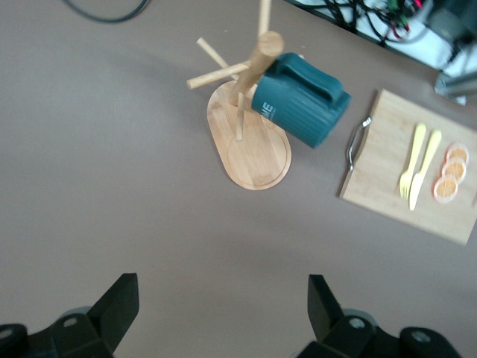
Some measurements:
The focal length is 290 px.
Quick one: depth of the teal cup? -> approximately 328 millimeters
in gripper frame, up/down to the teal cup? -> up 140 millimeters
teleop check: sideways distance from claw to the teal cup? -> right 81 millimeters
